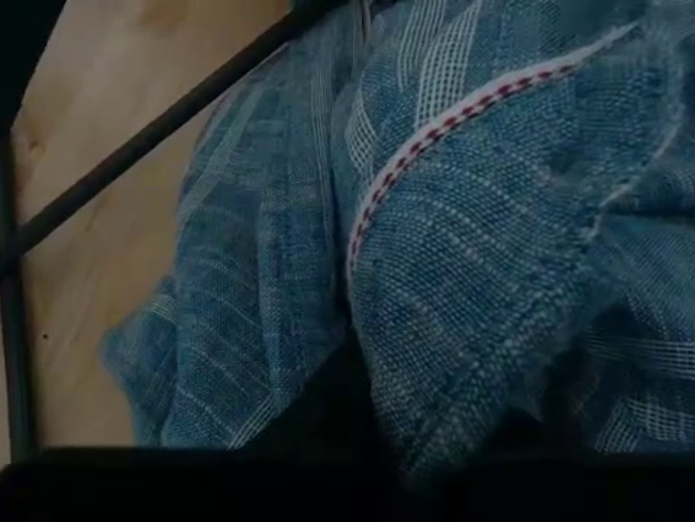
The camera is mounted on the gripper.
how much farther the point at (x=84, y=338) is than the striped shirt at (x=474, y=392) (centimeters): 13.9
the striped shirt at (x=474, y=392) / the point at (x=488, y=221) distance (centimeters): 2.8
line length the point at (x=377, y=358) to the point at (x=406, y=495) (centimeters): 2.2
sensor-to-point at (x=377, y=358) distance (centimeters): 8.3
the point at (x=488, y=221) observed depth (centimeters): 7.8
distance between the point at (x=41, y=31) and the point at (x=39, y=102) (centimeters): 15.7
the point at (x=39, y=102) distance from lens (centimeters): 27.8
